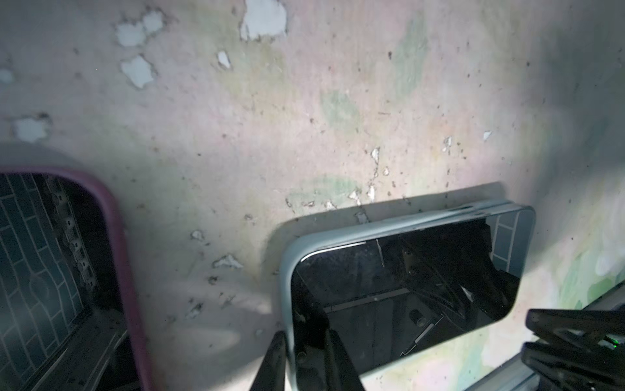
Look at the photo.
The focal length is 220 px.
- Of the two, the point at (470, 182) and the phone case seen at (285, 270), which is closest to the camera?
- The phone case seen at (285, 270)
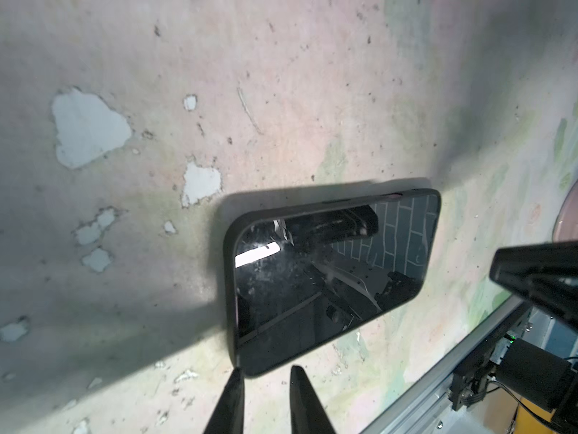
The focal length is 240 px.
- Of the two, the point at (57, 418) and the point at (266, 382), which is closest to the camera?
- The point at (57, 418)
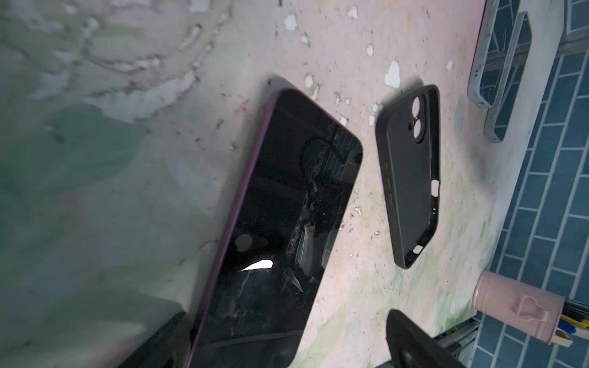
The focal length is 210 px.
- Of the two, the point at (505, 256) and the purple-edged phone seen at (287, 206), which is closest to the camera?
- The purple-edged phone seen at (287, 206)
